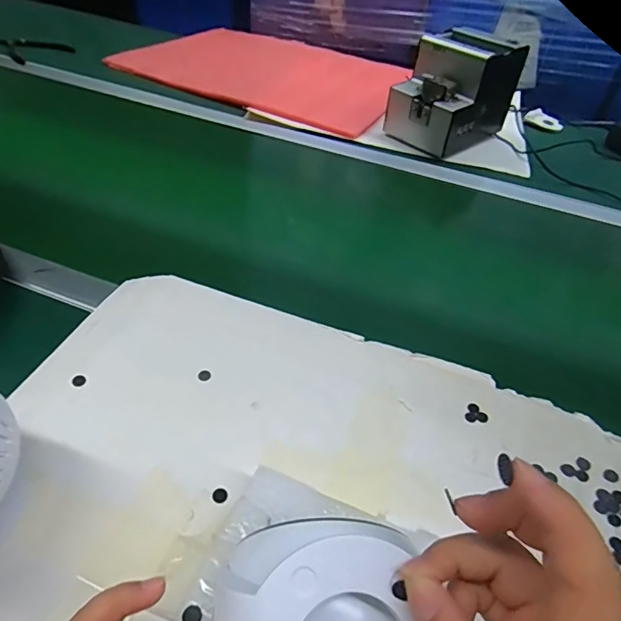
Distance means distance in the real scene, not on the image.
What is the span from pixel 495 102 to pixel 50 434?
2.567 feet

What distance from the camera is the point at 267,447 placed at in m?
0.367

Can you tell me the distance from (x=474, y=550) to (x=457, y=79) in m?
0.720

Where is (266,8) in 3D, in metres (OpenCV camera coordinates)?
(-0.104, -0.707, 1.101)

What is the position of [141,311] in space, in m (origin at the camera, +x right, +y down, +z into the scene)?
(-0.160, 0.001, 0.446)

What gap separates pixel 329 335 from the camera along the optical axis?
0.445m

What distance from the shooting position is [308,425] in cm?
38.2

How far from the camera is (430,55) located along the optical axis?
73.8 cm

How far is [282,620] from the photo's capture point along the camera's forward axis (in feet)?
0.584

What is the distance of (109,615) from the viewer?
192 mm

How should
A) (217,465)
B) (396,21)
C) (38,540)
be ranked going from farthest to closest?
(396,21)
(217,465)
(38,540)

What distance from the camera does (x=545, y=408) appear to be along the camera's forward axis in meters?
0.403

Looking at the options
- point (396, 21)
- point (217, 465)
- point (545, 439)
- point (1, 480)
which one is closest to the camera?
point (1, 480)

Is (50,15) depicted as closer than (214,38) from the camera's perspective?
No

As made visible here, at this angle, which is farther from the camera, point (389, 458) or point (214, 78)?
point (214, 78)

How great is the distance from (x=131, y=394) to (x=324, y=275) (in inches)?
38.66

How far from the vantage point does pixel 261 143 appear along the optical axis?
4.032 ft

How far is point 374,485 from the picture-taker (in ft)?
1.158

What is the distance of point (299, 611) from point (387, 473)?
0.191m

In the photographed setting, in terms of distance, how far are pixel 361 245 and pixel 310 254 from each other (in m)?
0.147

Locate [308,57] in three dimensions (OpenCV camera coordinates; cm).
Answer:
(-0.5, -56.9, 106.0)

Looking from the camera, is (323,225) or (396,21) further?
(323,225)

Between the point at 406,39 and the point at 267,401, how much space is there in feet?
3.165
